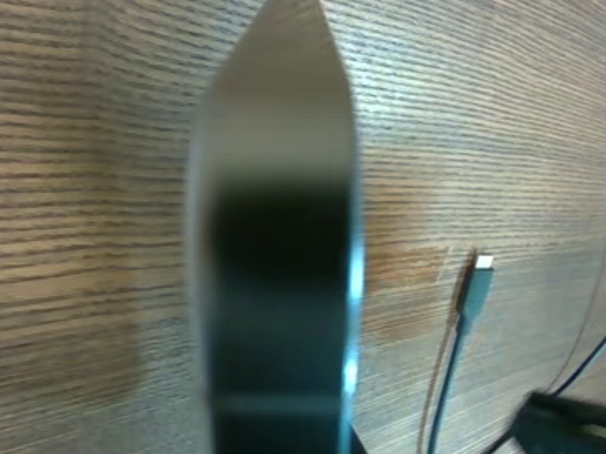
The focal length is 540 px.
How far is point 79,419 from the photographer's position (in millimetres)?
139

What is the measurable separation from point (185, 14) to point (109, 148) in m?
0.034

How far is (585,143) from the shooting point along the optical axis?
271 mm

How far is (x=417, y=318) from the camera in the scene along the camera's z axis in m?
0.228

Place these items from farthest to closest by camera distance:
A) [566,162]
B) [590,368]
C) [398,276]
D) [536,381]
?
[590,368] → [536,381] → [566,162] → [398,276]

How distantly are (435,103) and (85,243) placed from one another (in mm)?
122

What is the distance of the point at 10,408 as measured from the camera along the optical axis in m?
0.126

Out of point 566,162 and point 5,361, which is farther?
point 566,162

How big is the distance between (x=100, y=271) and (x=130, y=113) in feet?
0.125

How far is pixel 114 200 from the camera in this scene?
0.124 meters

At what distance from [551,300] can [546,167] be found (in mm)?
104

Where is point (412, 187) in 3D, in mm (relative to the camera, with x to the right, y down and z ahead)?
(39, -14, 194)

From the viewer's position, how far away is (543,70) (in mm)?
222

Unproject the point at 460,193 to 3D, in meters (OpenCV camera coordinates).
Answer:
(0.062, -0.013, 0.215)

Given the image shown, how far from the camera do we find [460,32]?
7.09 inches

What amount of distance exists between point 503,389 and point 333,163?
1.054 ft

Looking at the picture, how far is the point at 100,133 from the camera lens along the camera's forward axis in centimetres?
11.7

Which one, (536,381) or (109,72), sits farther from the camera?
(536,381)

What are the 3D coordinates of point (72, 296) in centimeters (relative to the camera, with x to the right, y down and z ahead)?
(-5.4, 1.6, 12.6)

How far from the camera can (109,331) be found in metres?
0.136

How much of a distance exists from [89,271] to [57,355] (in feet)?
0.073

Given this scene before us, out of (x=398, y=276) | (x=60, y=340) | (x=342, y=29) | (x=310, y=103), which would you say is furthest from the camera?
(x=398, y=276)

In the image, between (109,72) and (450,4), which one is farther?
(450,4)
